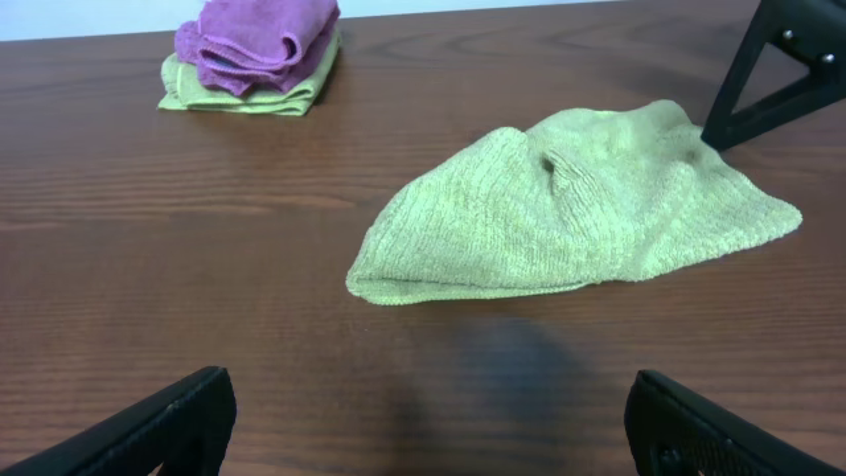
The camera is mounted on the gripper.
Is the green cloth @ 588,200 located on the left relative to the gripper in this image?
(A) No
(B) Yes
A
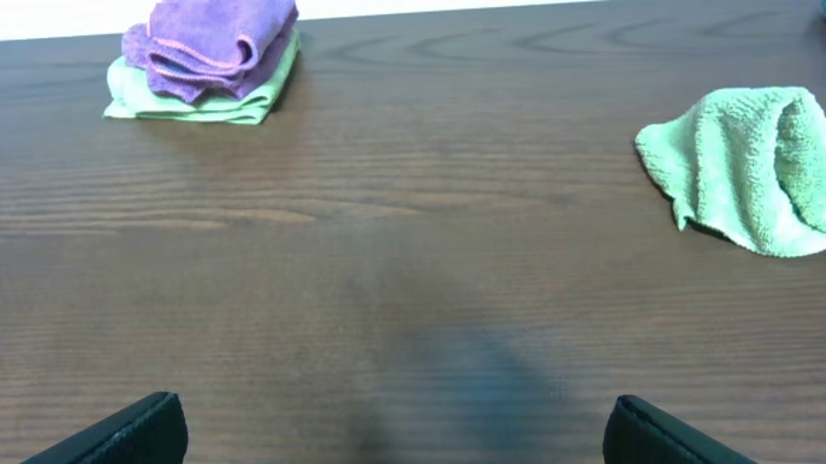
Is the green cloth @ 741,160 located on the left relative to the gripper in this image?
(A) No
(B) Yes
A
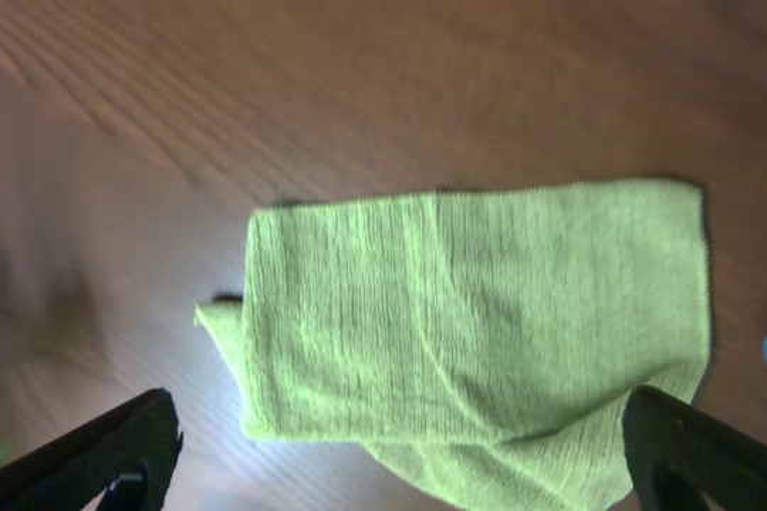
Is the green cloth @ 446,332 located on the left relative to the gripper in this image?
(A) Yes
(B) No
B
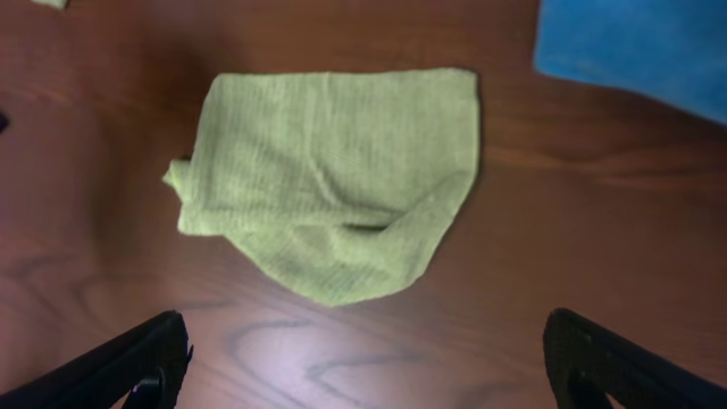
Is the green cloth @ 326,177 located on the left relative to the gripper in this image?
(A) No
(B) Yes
B
